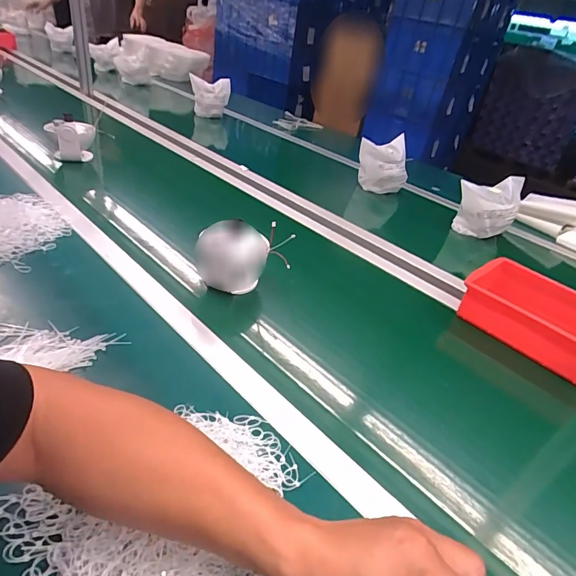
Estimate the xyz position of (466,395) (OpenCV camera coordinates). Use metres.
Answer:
(0.358, 0.215, 0.807)

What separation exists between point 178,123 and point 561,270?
1.704 meters

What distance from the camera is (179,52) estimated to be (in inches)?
77.52

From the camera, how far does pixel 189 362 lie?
54.6 centimetres

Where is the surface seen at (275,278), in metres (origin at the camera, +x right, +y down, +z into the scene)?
(-0.025, -0.020, 0.795)

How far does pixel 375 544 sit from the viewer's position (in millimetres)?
255

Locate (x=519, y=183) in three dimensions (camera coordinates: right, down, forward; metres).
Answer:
(0.573, -0.260, 0.997)

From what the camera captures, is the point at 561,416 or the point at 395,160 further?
the point at 395,160

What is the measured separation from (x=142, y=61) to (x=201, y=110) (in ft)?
1.332

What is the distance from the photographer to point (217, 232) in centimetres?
70.8

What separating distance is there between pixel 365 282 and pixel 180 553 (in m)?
0.589

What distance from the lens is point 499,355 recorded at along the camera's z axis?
28.04 inches

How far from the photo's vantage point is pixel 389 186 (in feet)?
3.880

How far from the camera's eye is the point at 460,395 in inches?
32.25

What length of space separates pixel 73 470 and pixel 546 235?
118.3 cm

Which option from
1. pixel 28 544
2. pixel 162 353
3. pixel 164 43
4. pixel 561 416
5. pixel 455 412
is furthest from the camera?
pixel 164 43

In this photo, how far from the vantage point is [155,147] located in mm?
1329

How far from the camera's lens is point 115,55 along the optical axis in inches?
73.48

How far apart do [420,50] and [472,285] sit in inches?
90.66

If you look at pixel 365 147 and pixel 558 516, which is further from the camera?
pixel 365 147

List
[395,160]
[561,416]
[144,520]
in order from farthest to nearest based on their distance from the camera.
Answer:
[395,160] → [561,416] → [144,520]

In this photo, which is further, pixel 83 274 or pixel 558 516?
pixel 558 516

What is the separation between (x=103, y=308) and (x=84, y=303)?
3.5 centimetres
